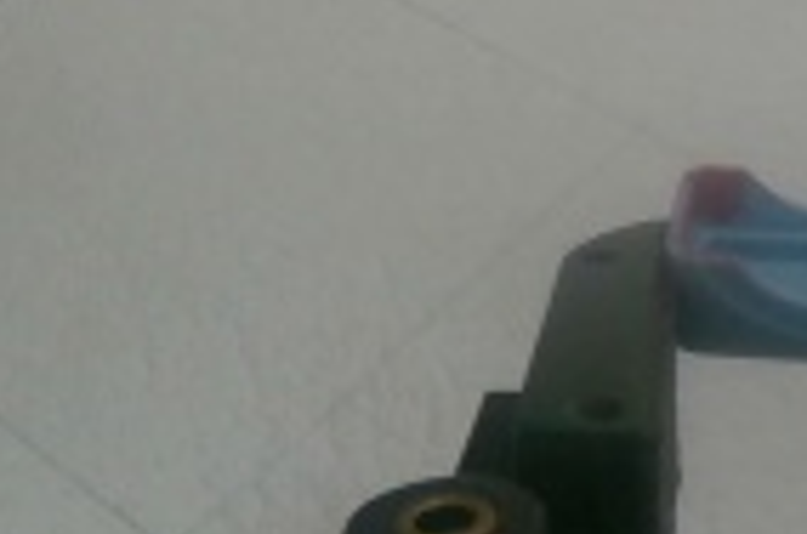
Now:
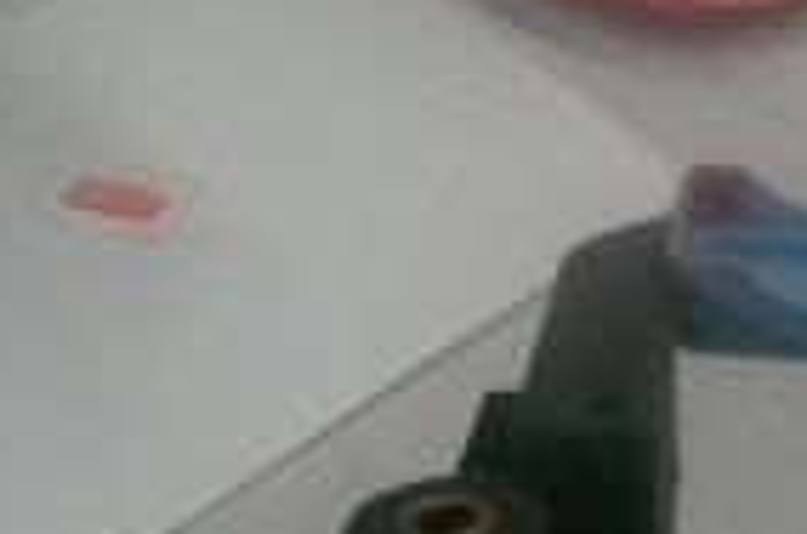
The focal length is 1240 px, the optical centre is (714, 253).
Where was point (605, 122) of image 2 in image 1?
out of view
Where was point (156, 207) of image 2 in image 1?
out of view
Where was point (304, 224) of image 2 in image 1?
out of view
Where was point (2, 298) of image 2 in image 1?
out of view
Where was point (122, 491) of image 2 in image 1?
out of view
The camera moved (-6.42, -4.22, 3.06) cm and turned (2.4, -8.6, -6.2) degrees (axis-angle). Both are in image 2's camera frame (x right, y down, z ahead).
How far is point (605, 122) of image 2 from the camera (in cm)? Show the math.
Same point in image 1: out of view, so can't triangulate
Depth ≈ 20.1 cm
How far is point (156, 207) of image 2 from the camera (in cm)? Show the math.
Same point in image 1: out of view, so can't triangulate
Depth ≈ 17.9 cm
